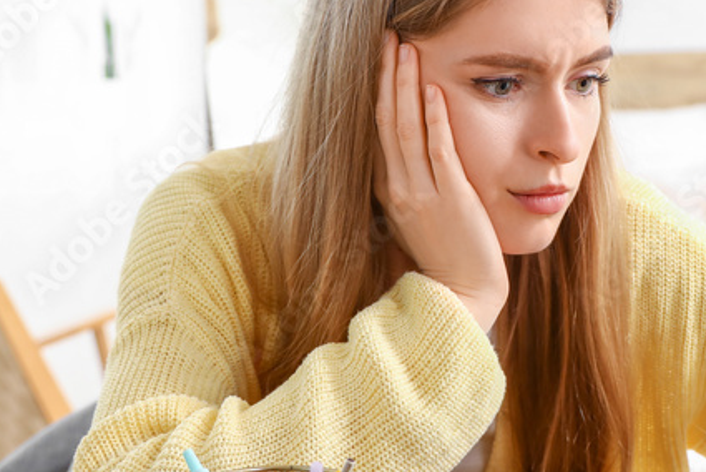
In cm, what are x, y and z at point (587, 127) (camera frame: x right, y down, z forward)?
(19, -9, 104)

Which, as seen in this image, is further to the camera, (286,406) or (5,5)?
(5,5)

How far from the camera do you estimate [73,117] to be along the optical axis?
127 inches

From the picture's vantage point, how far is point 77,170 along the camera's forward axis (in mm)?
3221

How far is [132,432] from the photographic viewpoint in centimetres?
91

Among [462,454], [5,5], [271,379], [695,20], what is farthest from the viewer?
[695,20]

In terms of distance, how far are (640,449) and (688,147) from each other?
2459 mm

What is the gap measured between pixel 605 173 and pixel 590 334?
0.15 meters

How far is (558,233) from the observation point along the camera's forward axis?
1.16 m

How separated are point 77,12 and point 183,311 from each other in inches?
92.6

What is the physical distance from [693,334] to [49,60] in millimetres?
2247

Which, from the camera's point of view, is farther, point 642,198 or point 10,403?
point 10,403

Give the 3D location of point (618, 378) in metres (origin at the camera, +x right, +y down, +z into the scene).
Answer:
(0.23, 0.12, 1.12)

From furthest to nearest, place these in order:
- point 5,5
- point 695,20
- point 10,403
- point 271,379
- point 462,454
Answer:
1. point 695,20
2. point 5,5
3. point 10,403
4. point 271,379
5. point 462,454

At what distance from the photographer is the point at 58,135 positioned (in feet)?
10.3

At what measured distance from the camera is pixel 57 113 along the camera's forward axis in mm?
3131

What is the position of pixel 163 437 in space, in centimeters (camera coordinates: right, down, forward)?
(-13, 14, 91)

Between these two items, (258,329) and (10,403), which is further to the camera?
(10,403)

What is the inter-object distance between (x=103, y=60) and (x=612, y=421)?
2511mm

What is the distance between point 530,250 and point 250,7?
3.13 m

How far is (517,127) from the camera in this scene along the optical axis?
1.02m

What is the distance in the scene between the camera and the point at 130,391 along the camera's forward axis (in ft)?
3.18

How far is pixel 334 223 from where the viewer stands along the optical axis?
1.09 meters
